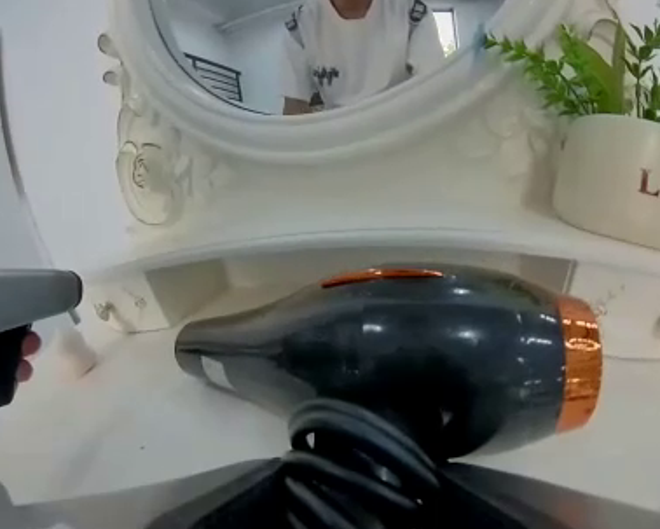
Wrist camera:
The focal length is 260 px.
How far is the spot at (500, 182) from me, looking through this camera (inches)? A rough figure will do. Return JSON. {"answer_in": 9}
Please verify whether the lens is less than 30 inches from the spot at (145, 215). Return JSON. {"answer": true}
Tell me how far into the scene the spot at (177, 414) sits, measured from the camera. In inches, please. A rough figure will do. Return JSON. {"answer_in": 6}
